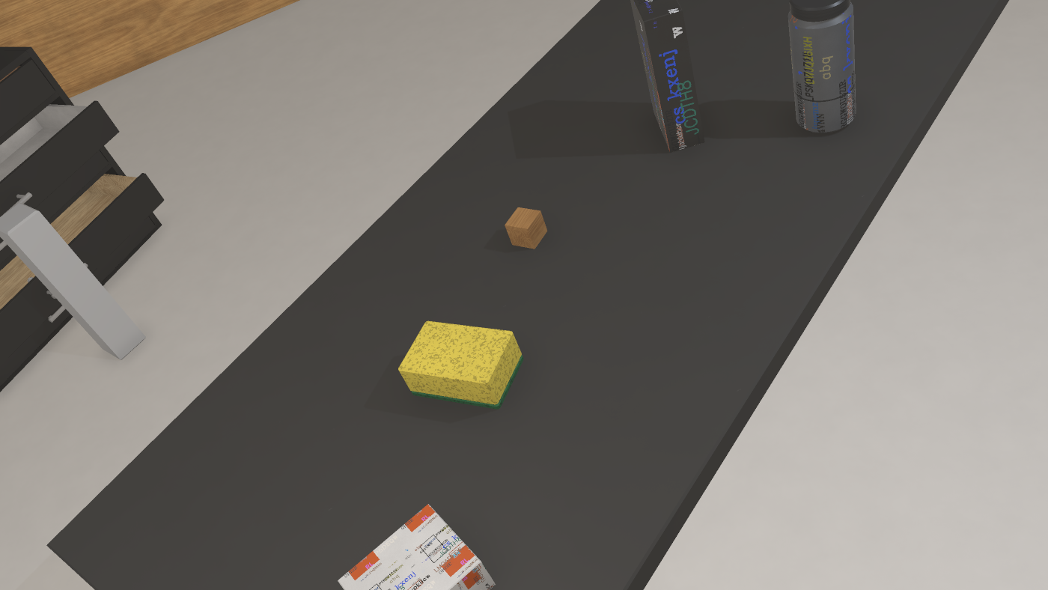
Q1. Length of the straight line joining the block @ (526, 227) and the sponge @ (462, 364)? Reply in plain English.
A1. It comes to 0.194 metres.

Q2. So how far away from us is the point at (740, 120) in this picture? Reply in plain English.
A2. Around 1.015 metres.

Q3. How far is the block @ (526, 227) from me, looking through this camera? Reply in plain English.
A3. It's roughly 0.941 metres from the lens.

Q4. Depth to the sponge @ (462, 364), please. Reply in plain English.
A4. 0.812 metres or so.

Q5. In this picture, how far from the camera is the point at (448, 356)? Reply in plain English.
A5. It's about 0.824 metres away.

